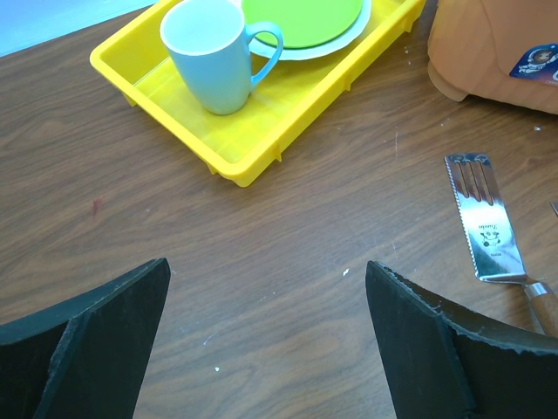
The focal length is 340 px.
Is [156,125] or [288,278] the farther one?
[156,125]

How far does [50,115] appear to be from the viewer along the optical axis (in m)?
0.43

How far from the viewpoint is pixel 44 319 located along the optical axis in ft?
0.27

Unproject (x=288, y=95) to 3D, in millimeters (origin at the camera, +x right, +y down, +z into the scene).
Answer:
(4, -143, 415)

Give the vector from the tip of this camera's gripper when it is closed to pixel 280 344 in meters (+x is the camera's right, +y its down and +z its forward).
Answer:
(0.004, 0.097, 0.165)

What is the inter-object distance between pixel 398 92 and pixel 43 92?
46.1 cm

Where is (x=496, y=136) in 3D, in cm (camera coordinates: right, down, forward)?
(23.8, -8.5, 37.8)

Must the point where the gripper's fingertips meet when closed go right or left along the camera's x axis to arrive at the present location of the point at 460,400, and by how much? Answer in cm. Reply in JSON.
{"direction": "right", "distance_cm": 4.5}

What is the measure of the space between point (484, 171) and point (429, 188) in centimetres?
6.4

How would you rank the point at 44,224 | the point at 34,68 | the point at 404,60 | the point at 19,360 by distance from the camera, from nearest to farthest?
the point at 19,360 → the point at 44,224 → the point at 404,60 → the point at 34,68

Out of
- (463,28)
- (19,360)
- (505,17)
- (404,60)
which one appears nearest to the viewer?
(19,360)

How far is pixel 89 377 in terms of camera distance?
3.45 inches

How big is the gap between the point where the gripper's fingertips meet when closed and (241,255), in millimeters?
203

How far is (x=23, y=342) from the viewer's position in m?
0.07

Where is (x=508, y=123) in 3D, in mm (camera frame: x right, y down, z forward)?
(256, -101, 383)

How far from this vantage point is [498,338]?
0.07 meters

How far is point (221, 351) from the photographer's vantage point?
1.031 feet

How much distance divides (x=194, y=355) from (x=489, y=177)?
1.149 ft

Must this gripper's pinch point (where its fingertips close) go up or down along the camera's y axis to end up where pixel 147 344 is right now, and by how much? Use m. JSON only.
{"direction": "down", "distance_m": 0.025}

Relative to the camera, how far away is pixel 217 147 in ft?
1.29

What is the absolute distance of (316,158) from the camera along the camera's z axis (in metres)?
0.38

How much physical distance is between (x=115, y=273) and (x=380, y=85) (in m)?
0.37

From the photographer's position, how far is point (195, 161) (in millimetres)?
392

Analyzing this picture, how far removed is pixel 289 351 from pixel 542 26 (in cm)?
35.0

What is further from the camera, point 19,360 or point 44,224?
point 44,224

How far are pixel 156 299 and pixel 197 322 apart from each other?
0.679 feet
